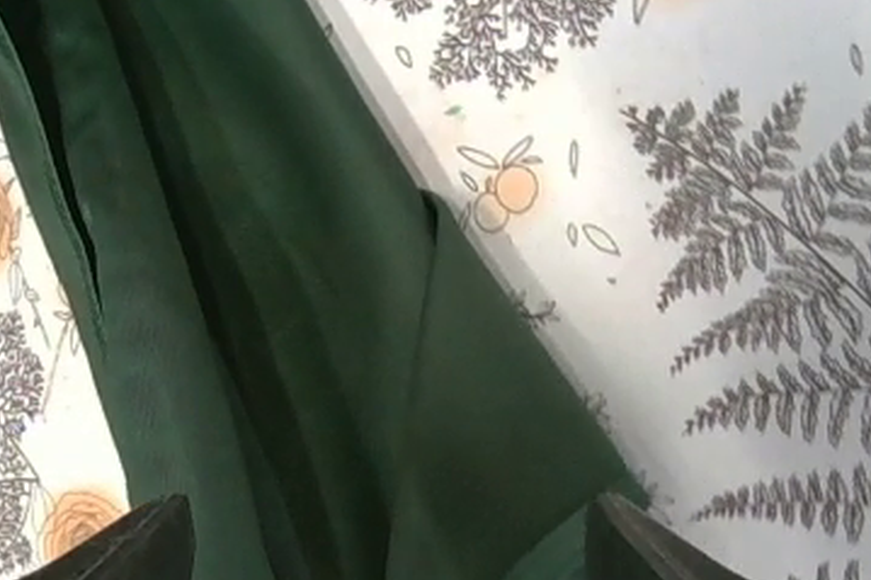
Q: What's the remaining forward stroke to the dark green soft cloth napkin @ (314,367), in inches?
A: Approx. 2.6 in
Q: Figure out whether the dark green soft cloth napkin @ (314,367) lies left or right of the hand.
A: Left
